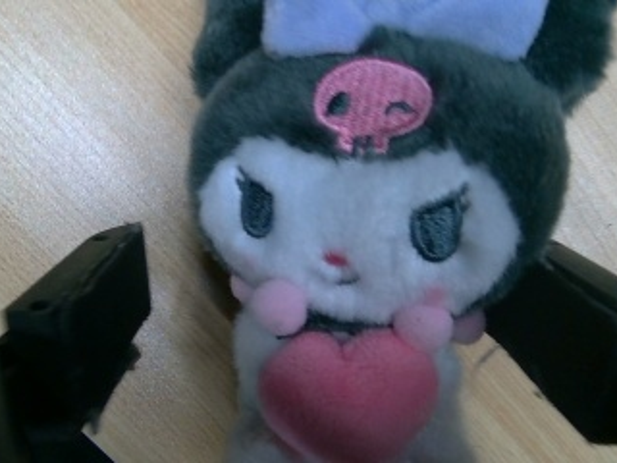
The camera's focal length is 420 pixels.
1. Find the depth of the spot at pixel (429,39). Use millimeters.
63mm
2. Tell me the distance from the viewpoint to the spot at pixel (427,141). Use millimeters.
63mm
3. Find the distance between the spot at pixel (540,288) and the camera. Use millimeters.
76mm
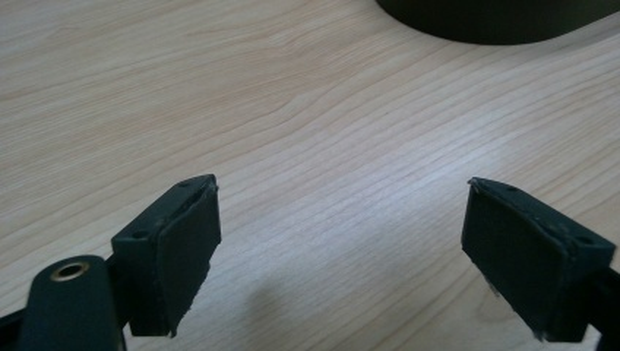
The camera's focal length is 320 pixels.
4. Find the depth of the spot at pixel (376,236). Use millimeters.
127mm
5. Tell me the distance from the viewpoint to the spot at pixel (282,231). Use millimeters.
131mm
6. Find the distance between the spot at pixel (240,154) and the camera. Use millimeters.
155mm
